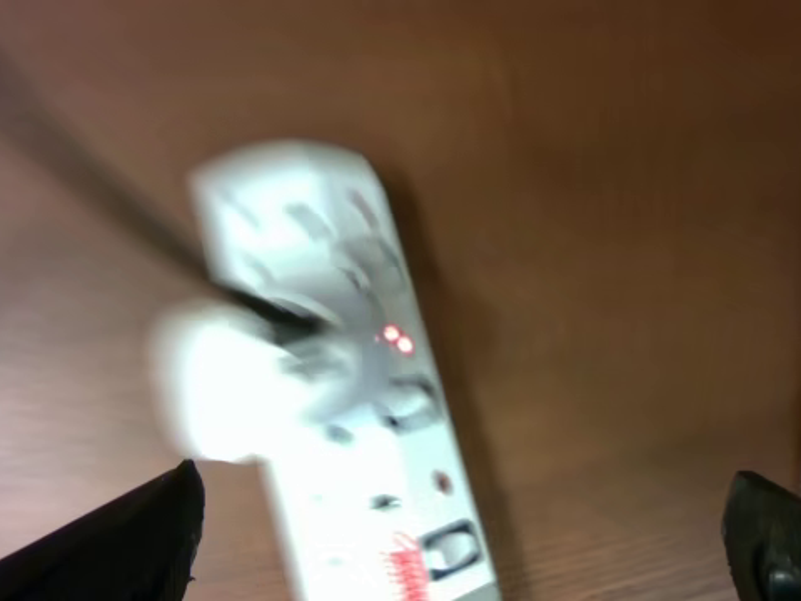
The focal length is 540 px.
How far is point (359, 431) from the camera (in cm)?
20.0
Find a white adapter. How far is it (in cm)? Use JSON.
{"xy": [322, 403], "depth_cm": 16.9}
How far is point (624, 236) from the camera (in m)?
0.243
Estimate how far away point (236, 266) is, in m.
0.209
